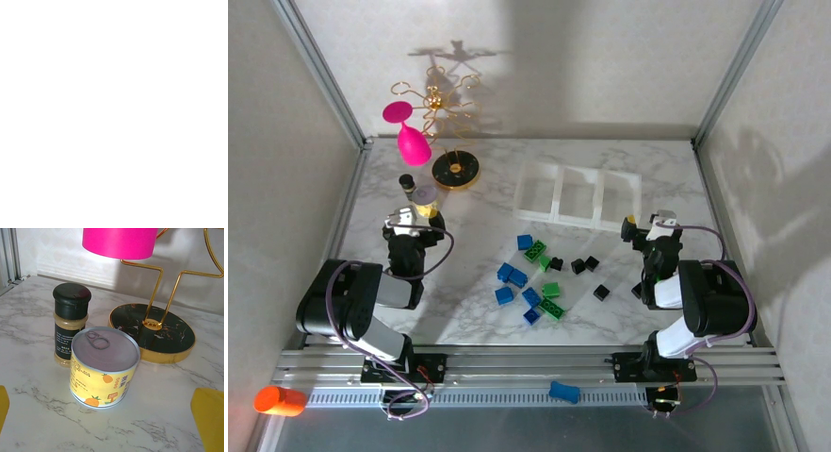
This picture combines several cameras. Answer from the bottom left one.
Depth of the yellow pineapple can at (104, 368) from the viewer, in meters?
0.175 m
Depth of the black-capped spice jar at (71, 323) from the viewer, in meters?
0.201 m
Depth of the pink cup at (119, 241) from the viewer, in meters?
0.181 m
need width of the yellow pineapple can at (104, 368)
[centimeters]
6.8 cm
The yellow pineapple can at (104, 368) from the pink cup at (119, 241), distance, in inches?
5.0 in
